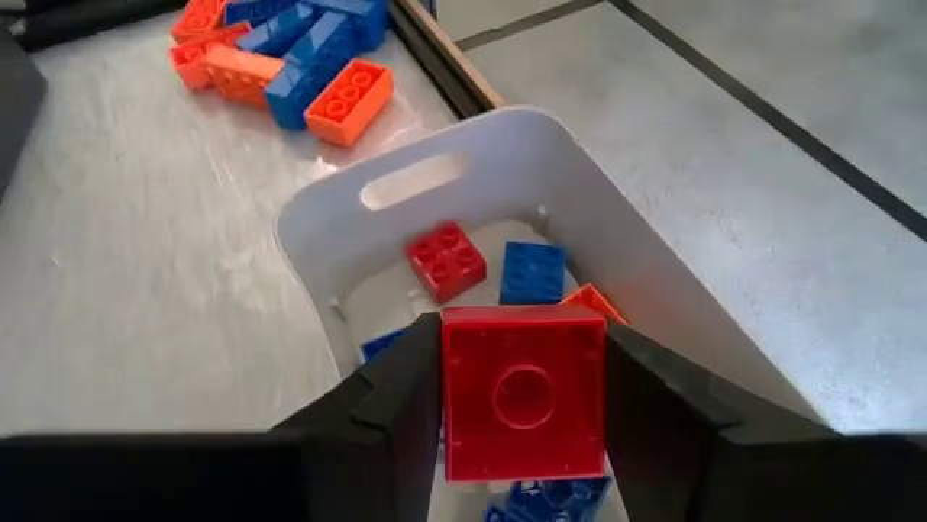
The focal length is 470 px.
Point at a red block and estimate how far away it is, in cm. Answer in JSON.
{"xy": [523, 353], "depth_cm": 8.9}
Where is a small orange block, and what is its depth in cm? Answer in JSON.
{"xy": [339, 115], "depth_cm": 31.4}
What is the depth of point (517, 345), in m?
0.089
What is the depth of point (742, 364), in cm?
16.4
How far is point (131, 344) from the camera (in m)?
0.259
